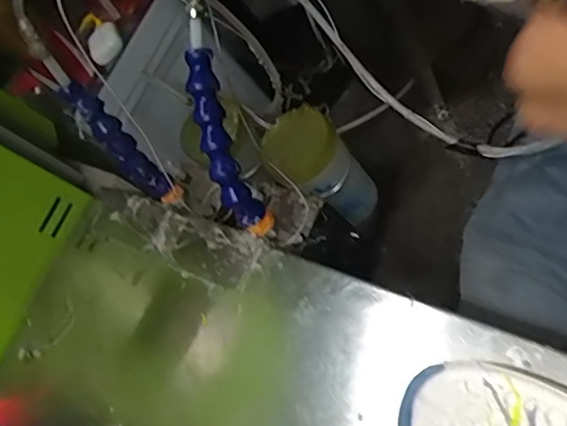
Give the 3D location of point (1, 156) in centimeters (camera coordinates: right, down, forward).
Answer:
(-25.7, -5.2, 49.5)

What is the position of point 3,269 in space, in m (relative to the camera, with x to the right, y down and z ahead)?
(-0.320, 0.065, 0.621)

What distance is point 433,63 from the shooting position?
1167 millimetres

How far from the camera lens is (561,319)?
445 mm

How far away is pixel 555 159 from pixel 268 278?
0.247m

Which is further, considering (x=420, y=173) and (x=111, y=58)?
(x=420, y=173)

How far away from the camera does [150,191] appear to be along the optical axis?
1.610 feet

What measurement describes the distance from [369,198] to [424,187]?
67.2 centimetres

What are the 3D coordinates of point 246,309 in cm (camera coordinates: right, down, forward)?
(-2.8, 7.5, 42.3)

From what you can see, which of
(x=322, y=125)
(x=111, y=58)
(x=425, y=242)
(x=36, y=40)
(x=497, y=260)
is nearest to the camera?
(x=36, y=40)

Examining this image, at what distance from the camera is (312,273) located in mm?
407

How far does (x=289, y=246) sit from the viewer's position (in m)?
0.479

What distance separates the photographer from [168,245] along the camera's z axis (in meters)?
0.495

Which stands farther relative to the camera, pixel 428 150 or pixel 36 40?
pixel 428 150

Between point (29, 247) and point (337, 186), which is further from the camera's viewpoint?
point (29, 247)

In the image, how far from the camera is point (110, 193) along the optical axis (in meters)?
0.571

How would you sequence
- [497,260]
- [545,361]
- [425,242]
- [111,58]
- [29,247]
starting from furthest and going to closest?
1. [425,242]
2. [111,58]
3. [29,247]
4. [497,260]
5. [545,361]

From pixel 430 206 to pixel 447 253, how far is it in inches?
5.92

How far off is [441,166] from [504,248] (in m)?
0.792

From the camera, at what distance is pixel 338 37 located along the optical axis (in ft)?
1.538

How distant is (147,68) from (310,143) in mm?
338

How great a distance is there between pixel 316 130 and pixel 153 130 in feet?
1.145

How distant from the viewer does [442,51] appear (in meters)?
1.171
